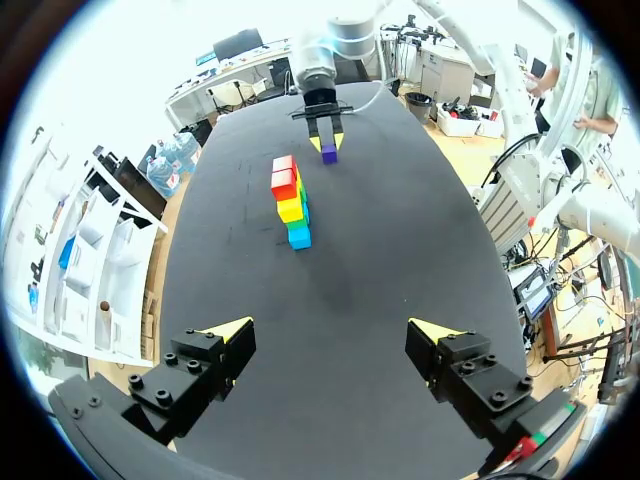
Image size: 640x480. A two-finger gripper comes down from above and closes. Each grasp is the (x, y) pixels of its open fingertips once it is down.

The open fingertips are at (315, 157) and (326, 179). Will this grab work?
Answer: No

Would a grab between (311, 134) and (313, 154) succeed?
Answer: Yes

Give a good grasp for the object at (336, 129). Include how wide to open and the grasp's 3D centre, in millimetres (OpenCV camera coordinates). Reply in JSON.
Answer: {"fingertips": [[310, 147], [345, 135]], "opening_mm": 86, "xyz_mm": [-3, -231, 428]}

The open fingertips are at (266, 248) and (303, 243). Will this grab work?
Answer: No

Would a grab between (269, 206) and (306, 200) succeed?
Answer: Yes

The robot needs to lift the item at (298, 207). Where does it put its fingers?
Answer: [[270, 197], [305, 189]]

